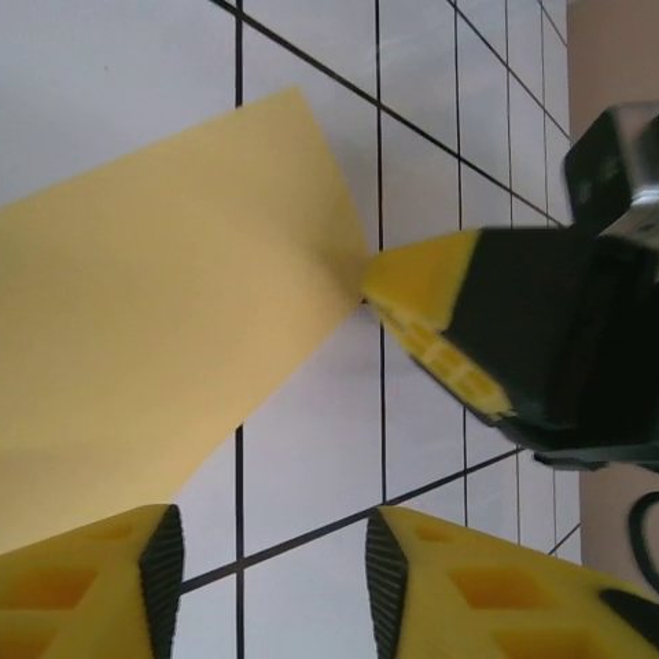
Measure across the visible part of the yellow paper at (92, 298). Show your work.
Real size ≈ 9.6 cm
Edges: (47, 190), (174, 491)
Size in pixels = √((174 − 47)² + (491 − 190)²) = 327 px
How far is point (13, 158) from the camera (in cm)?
13.6
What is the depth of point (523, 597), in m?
0.068
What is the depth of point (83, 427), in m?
0.149
